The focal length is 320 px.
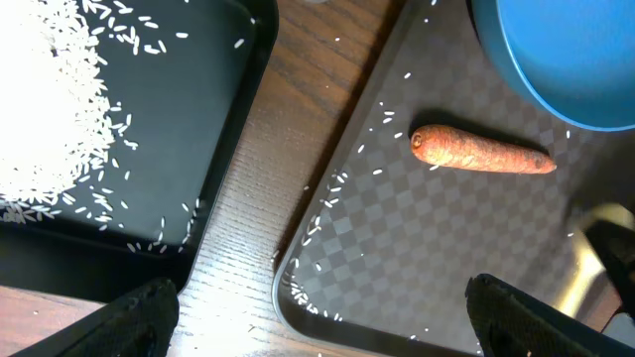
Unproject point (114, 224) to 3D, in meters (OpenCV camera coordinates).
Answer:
(-0.128, 0.028, 0.199)

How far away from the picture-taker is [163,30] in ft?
0.58

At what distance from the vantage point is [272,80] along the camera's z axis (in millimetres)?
198

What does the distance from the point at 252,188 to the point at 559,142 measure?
24.1 cm

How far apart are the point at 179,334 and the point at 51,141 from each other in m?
0.15

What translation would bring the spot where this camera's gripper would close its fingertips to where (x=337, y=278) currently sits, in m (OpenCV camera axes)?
(0.015, 0.042, 0.150)

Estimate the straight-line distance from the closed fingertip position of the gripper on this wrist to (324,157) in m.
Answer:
0.13

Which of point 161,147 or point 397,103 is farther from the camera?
point 397,103

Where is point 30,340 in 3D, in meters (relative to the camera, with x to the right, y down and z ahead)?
(-0.190, 0.106, 0.210)

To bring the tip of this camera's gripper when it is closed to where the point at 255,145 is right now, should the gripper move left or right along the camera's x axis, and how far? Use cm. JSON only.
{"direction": "left", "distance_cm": 4.0}

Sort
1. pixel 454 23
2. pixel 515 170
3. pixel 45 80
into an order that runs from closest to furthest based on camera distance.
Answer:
1. pixel 45 80
2. pixel 454 23
3. pixel 515 170

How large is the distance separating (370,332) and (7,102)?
0.28 meters

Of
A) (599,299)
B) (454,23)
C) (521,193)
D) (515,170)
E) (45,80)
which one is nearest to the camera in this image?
(45,80)

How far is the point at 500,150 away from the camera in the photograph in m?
0.22

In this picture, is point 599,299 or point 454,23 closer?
point 454,23

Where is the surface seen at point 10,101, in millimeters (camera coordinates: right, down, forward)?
(-164, -41, 169)

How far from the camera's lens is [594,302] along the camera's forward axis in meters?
0.32

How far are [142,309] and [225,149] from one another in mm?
133

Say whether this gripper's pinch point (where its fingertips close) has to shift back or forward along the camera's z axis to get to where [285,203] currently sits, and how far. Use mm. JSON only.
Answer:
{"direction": "forward", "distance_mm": 127}

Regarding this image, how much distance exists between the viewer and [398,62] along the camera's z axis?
209mm

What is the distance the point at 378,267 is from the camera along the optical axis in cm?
25.0

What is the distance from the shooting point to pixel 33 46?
0.541 feet

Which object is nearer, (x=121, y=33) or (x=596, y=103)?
(x=121, y=33)

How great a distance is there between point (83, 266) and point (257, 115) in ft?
0.44

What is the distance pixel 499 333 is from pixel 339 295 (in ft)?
0.60

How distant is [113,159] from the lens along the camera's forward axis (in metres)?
0.19

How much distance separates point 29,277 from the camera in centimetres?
16.5
